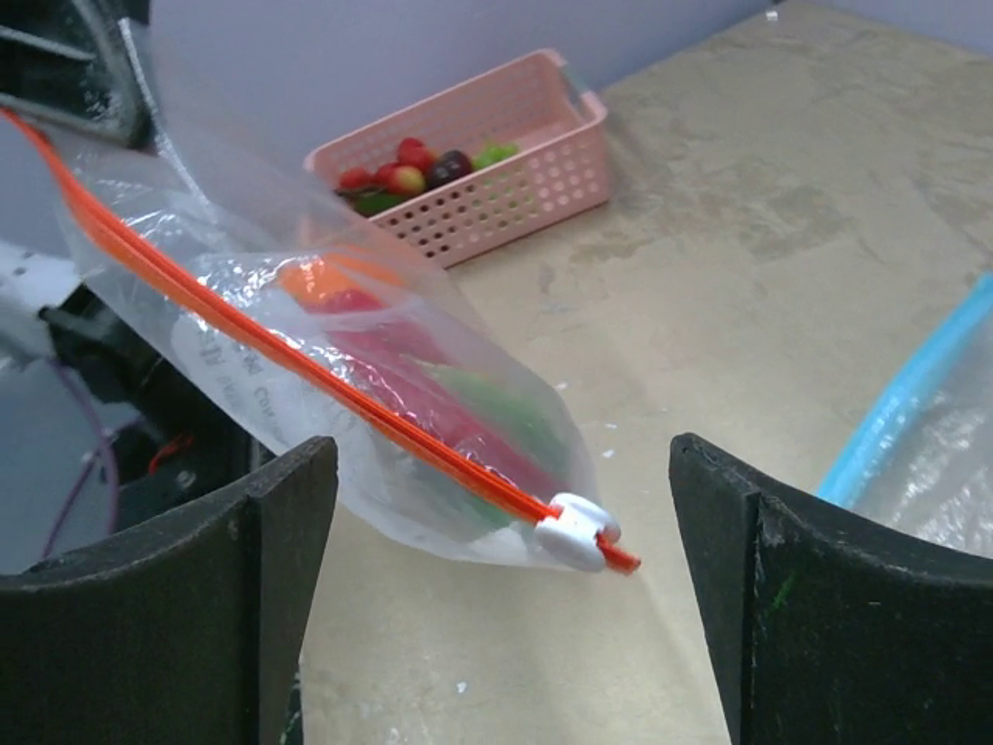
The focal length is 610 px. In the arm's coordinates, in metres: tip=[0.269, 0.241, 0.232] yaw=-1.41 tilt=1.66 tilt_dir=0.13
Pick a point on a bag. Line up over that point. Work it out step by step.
Bag: at (256, 340)
Spot straight below the gripper: (643, 707)
Error right in the picture: about -0.057 m
Error up in the picture: about 0.023 m
Picture right, in the arm's axes = (cos(yaw), sin(yaw)) = (cos(-1.41), sin(-1.41)) = (0.160, -0.987)
Picture up, in the arm's axes = (-sin(yaw), cos(yaw)) = (0.987, 0.160)
Move = error right * picture right + error up * picture up = -0.057 * (0.160, -0.987) + 0.023 * (0.987, 0.160) = (0.014, 0.060) m
Goal = tip + move = (0.269, 0.241) + (0.014, 0.060) = (0.283, 0.301) m
Length of the move = sqrt(0.014^2 + 0.060^2) = 0.062 m
Lined up already (within 0.02 m)? 0.062 >= 0.02, so no
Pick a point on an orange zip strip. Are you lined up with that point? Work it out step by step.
Orange zip strip: at (118, 241)
Spot straight below the gripper: (643, 707)
Error right in the picture: about -0.091 m
Error up in the picture: about 0.048 m
Picture right, in the arm's axes = (cos(yaw), sin(yaw)) = (cos(-1.41), sin(-1.41)) = (0.160, -0.987)
Picture up, in the arm's axes = (-sin(yaw), cos(yaw)) = (0.987, 0.160)
Move = error right * picture right + error up * picture up = -0.091 * (0.160, -0.987) + 0.048 * (0.987, 0.160) = (0.033, 0.097) m
Goal = tip + move = (0.269, 0.241) + (0.033, 0.097) = (0.302, 0.338) m
Length of the move = sqrt(0.033^2 + 0.097^2) = 0.102 m
Lined up (within 0.02 m)? 0.102 >= 0.02, so no
